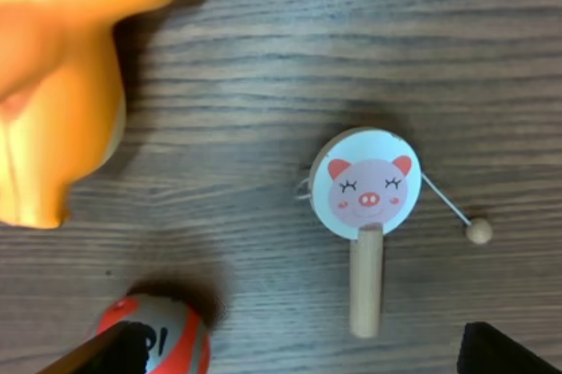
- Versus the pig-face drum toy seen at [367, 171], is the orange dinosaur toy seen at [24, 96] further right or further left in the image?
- left
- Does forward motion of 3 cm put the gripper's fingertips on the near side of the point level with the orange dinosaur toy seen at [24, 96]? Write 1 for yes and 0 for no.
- 1
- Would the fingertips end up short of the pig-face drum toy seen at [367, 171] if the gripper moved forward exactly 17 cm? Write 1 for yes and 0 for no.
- 0
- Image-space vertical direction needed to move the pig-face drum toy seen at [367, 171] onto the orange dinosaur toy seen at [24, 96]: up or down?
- up
